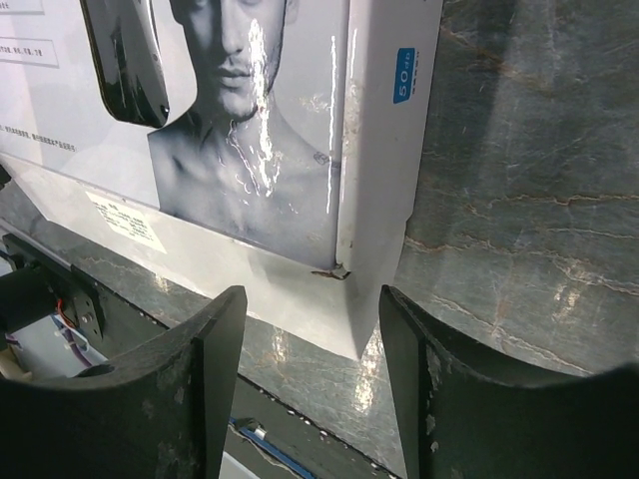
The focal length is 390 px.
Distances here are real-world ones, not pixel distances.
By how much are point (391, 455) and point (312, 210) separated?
0.655ft

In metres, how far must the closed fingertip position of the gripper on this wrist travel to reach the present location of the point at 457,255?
0.067

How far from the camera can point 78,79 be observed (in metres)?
0.163

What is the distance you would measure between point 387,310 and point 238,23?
0.324ft

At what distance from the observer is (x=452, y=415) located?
0.071 metres

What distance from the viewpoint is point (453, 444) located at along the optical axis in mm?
71

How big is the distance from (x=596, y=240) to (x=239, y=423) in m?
0.305

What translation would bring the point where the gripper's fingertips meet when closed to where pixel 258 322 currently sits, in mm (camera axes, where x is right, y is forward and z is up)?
(-39, 122, -36)

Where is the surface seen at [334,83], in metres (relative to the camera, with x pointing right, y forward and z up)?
(0.004, 0.098, 0.040)

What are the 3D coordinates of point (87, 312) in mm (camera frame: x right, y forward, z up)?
(-251, 423, -79)

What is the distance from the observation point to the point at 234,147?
126 millimetres

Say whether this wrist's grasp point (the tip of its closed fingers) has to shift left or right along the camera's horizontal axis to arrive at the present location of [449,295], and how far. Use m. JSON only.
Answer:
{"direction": "right", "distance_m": 0.063}

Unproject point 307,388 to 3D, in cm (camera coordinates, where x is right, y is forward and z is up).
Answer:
(-0.7, 26.9, -10.2)

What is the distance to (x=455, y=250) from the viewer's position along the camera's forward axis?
0.169m

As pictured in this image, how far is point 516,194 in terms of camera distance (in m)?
0.146

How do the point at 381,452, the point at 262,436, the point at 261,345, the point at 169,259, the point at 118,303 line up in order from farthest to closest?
the point at 118,303
the point at 262,436
the point at 261,345
the point at 381,452
the point at 169,259

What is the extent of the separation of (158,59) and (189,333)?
9.4 cm

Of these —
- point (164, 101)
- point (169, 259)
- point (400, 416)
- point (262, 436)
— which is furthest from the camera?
point (262, 436)

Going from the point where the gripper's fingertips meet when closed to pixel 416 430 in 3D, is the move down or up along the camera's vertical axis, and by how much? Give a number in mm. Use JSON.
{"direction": "down", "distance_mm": 26}

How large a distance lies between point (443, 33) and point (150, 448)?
0.151 metres

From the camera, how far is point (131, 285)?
0.360 metres

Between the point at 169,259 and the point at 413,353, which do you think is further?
the point at 169,259

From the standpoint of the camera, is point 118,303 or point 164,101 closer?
point 164,101

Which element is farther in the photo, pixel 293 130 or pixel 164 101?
pixel 164 101

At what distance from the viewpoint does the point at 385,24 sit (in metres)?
0.099

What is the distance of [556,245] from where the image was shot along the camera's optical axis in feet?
0.477

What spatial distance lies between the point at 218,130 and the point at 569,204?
12.5 cm
